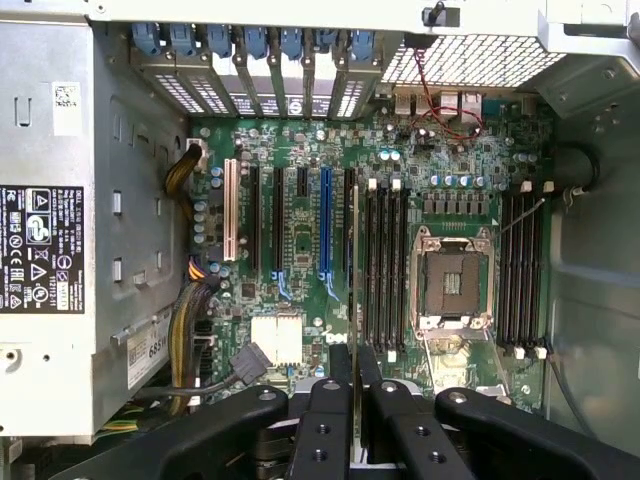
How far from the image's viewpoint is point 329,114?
0.33 meters

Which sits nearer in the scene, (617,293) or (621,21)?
(621,21)

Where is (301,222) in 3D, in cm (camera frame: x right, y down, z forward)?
(-1.6, -2.0, 35.0)

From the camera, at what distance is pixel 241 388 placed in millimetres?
359

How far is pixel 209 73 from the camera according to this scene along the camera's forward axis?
24.5cm

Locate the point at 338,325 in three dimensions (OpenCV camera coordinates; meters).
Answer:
(0.017, 0.073, 0.356)

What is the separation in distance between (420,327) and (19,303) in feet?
0.97

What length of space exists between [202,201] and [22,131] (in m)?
0.16

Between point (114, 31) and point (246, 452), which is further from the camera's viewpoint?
point (114, 31)

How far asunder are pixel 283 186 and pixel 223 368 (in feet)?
0.56

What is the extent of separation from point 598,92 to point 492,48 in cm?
8.2

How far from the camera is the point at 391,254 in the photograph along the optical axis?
1.159 feet

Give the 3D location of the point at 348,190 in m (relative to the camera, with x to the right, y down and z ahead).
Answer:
(0.026, -0.047, 0.345)

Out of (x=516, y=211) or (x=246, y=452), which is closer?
(x=246, y=452)

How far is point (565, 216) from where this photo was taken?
34.6cm

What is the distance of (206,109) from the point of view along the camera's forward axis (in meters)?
0.32

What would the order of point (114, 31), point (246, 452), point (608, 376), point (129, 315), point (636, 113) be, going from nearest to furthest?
1. point (246, 452)
2. point (114, 31)
3. point (129, 315)
4. point (636, 113)
5. point (608, 376)

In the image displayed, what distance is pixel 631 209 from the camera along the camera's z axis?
281 mm

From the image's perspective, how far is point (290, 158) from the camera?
348 millimetres

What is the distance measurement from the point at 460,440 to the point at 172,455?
69mm

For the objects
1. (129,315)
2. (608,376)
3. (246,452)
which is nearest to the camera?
(246,452)

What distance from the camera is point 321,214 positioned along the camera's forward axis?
34.8 cm

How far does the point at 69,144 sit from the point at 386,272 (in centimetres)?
25.6
